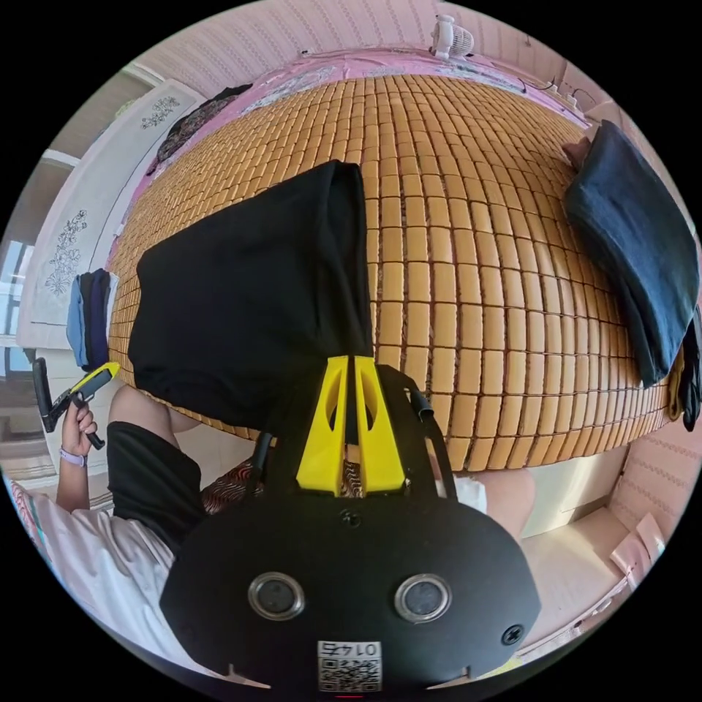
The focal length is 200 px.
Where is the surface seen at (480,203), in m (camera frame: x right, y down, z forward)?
(0.126, -0.148, 0.141)

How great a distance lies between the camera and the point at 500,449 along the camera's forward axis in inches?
5.44

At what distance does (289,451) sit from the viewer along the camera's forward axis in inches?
2.58

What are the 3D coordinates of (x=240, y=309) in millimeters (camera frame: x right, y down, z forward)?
(-110, -46, 183)

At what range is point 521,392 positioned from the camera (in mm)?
133

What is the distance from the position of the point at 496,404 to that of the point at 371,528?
0.149 m

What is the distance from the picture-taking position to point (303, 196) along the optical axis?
166 millimetres

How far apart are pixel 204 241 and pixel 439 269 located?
10.62 inches

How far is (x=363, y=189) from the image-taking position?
0.557 ft

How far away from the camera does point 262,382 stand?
178 mm

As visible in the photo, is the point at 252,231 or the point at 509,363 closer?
the point at 509,363

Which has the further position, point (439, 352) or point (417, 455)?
point (439, 352)

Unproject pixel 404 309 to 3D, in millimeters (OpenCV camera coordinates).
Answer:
(44, -38, 160)

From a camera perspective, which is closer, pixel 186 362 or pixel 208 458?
pixel 186 362

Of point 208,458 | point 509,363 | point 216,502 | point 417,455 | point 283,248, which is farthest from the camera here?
point 208,458

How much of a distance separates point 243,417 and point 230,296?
0.409 feet

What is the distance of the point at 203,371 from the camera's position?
0.630 feet

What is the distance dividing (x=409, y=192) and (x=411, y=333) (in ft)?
0.463

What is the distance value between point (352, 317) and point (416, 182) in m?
0.158

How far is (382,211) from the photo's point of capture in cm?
16.3

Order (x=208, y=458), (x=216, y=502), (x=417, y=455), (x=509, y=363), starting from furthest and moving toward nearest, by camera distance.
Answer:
(x=208, y=458)
(x=216, y=502)
(x=509, y=363)
(x=417, y=455)

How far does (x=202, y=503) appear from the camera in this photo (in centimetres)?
23.9

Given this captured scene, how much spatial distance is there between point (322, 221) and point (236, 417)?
8.36 inches
